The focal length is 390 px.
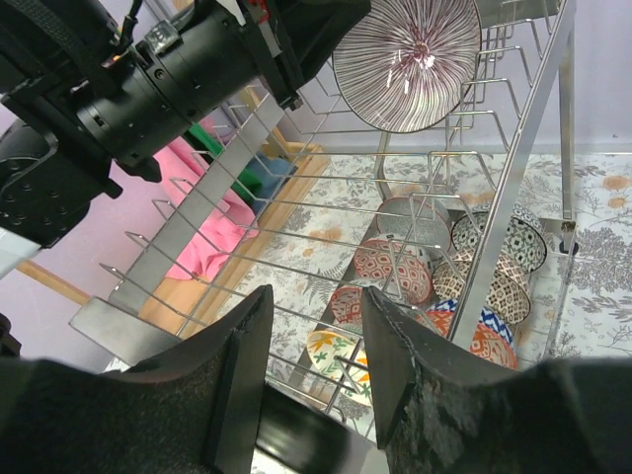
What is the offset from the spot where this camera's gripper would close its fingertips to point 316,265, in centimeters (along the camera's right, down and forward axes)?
(-0.5, 2.6, 58.5)

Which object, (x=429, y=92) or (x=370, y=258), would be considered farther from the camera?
(x=370, y=258)

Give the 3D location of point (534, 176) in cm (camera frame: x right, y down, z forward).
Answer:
(36.0, -11.0, 64.2)

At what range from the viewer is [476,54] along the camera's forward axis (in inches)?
10.98

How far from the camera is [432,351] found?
8.1 centimetres

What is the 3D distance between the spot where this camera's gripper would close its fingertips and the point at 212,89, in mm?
159

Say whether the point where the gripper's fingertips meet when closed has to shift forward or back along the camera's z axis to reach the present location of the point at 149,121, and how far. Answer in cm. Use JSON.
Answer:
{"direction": "forward", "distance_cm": 8.9}

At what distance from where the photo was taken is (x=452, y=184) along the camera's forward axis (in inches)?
28.00

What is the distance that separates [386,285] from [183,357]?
1.411 ft

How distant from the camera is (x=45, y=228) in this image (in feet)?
0.841

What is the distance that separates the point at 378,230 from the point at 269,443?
46.0 centimetres

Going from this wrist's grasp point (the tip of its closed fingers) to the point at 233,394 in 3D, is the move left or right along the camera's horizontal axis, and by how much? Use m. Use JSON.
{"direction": "left", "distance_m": 0.017}

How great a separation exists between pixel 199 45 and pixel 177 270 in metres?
0.738

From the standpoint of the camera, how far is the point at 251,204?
81.8cm

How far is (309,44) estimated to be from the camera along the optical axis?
0.859 feet

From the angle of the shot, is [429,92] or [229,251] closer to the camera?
[429,92]

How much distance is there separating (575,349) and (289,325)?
0.419m

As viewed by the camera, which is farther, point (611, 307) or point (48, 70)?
point (611, 307)

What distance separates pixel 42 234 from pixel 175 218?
9.2 centimetres

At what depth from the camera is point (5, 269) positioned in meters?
0.265

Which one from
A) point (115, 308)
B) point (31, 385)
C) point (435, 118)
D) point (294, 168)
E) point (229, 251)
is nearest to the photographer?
point (31, 385)

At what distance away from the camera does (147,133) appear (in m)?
0.243

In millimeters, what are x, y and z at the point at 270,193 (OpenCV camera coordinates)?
(-108, -105, 841)

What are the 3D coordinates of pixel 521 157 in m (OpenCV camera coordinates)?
(0.118, -0.049, 0.223)

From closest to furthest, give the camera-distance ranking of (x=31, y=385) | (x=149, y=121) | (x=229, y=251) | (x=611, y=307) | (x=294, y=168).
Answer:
1. (x=31, y=385)
2. (x=149, y=121)
3. (x=611, y=307)
4. (x=229, y=251)
5. (x=294, y=168)

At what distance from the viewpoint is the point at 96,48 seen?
207mm

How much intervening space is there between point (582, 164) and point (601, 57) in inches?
6.21
